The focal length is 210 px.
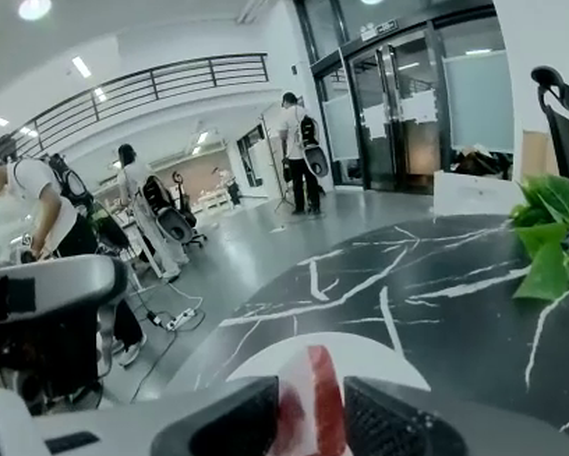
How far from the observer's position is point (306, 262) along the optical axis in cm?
31.6

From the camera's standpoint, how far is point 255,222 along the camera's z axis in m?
3.77

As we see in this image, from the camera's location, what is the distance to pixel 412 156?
3.10 metres

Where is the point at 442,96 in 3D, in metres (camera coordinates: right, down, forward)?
(2.088, -1.930, 2.329)

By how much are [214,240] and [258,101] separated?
11.199 feet

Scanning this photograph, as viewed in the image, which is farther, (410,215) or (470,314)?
(410,215)

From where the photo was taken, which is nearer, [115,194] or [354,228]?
[354,228]

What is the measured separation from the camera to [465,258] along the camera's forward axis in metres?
0.22

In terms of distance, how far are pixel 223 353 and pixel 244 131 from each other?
6.13m

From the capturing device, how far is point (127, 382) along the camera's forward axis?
3.484 ft

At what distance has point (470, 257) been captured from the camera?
0.22 metres

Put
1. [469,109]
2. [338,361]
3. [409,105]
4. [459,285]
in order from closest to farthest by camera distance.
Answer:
1. [338,361]
2. [459,285]
3. [469,109]
4. [409,105]

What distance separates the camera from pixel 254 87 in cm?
453.2

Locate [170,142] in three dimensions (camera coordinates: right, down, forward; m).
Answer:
(-2.795, -2.180, 4.962)

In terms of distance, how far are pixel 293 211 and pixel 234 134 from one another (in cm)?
316.8

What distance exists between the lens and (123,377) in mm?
1114

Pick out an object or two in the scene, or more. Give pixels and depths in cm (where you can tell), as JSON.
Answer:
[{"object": "plate", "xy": [388, 360], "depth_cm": 11.9}, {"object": "meat", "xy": [311, 421]}]

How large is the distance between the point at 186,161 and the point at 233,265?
13.840 feet
